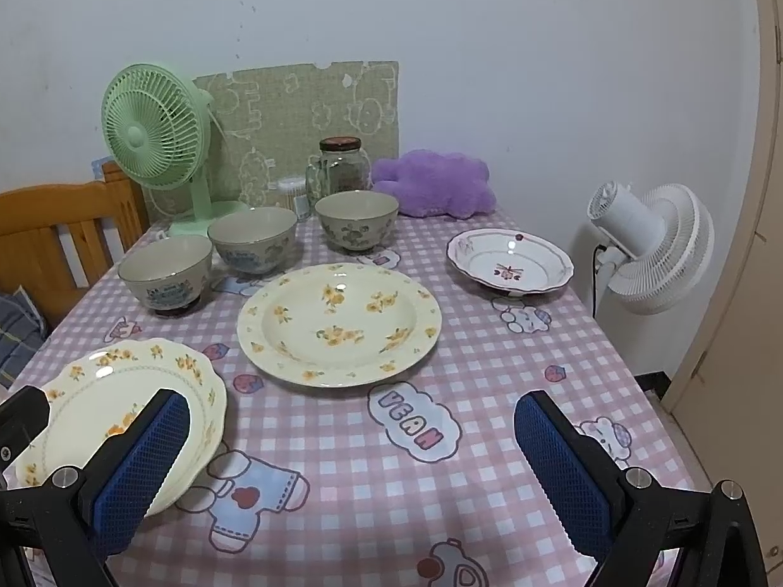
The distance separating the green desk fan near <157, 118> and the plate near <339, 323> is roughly 39.1 centimeters.
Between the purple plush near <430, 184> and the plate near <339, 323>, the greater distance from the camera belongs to the purple plush.
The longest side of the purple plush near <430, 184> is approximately 21.0 centimeters.
